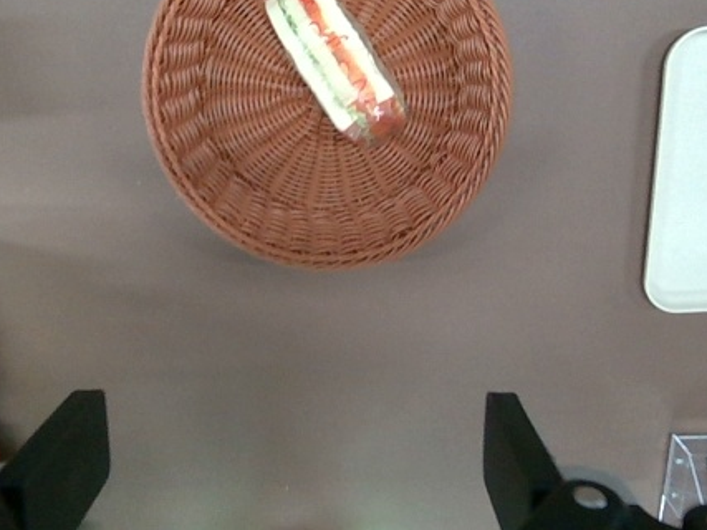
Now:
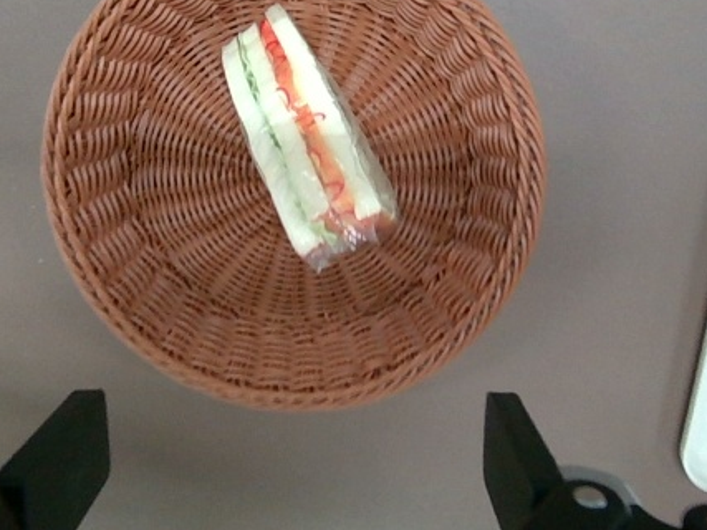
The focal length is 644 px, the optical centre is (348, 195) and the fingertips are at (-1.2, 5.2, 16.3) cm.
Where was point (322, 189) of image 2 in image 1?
[351, 85]
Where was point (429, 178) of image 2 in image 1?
[427, 85]
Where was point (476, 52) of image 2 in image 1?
out of view
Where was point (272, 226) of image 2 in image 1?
[313, 133]
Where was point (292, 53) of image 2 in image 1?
out of view
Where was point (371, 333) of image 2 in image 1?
[395, 208]
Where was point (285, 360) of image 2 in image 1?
[333, 234]
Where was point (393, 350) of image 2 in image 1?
[412, 217]
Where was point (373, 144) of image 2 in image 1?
[383, 62]
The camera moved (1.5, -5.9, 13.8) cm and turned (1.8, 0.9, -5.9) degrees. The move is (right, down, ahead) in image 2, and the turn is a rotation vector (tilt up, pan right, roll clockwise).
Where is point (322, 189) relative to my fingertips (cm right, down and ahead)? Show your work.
Match in image 1: (351, 85)
Lens distortion: small
Corrected for the turn = (351, 85) rotated by (-1.8, -0.9, 5.9) degrees = (351, 106)
Disparity in y = 106 − 189 = -83 px
Pixels from centre = 106 − 195 = -89 px
Depth = (focal length × move down − pixels from centre × move ahead) / disparity = (644 × (-5.9) − (-89) × 13.8) / (-83) = (-3799.6 − (-1228.2)) / (-83) = -2571.4 / (-83) = 31.0 cm
Right of the camera = (x − centre x) × depth / focal length = (322 − 348) × 31.0 / 644 = -1.3 cm
Down from the camera = (y − centre y) × depth / focal length = (189 − 195) × 31.0 / 644 = -0.3 cm
Offset = (right, down, depth) − fingertips = (-1.3, -0.3, 31.0) − (-1.2, 5.2, 16.3) = (-0.1, -5.5, 14.7) cm
If I closed now, would that point be between the fingertips? no
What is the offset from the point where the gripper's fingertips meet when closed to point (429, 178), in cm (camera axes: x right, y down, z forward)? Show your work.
Match in image 1: (427, 85)
Lens distortion: small
Corrected for the turn = (427, 85) rotated by (-1.8, -0.9, 5.9) degrees = (426, 114)
Disparity in y = 114 − 178 = -64 px
Pixels from centre = 114 − 195 = -81 px
Depth = (focal length × move down − pixels from centre × move ahead) / disparity = (644 × (-5.9) − (-81) × 13.8) / (-64) = (-3799.6 − (-1117.8)) / (-64) = -2681.8 / (-64) = 41.9 cm
Right of the camera = (x − centre x) × depth / focal length = (429 − 348) × 41.9 / 644 = 5.3 cm
Down from the camera = (y − centre y) × depth / focal length = (178 − 195) × 41.9 / 644 = -1.1 cm
Offset = (right, down, depth) − fingertips = (5.3, -1.1, 41.9) − (-1.2, 5.2, 16.3) = (6.5, -6.3, 25.6) cm
If I closed now, would that point be between the fingertips? no
